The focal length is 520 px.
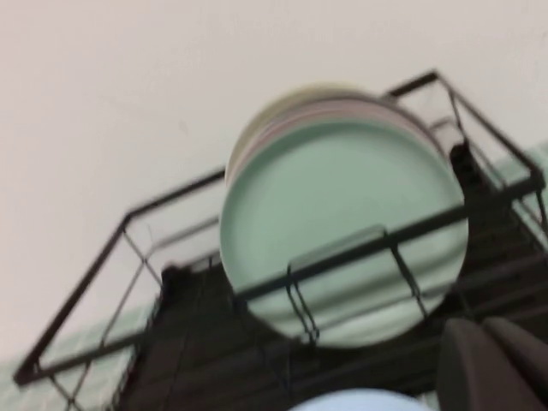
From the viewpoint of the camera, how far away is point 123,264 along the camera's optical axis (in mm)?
648

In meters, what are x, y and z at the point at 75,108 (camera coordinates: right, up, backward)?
(-0.202, 0.109, -0.550)

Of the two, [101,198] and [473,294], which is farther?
[101,198]

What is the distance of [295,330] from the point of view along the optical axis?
1.274 feet

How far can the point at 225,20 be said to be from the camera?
0.494m

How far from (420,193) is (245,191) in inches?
4.82

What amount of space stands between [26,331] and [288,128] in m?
0.538

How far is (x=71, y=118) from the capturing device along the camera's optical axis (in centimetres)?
55.6

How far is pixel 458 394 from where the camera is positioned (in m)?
0.097

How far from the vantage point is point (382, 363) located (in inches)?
15.12

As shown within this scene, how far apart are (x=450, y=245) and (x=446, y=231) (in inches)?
0.42

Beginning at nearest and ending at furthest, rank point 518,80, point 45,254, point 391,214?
point 391,214 < point 518,80 < point 45,254

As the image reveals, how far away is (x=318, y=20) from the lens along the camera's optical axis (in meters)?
0.486

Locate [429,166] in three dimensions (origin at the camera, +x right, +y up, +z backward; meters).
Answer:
(0.107, 0.030, -0.342)

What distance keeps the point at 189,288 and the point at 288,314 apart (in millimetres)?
246

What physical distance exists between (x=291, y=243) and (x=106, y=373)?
0.329m

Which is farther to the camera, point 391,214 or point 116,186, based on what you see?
point 116,186

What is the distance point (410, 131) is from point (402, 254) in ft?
0.282

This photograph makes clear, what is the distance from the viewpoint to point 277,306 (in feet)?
1.248

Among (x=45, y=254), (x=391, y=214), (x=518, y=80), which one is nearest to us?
(x=391, y=214)

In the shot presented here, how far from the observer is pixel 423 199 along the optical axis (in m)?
0.355

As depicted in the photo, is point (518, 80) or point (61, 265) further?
point (61, 265)

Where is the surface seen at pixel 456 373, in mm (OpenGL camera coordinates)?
(36, -31, -99)
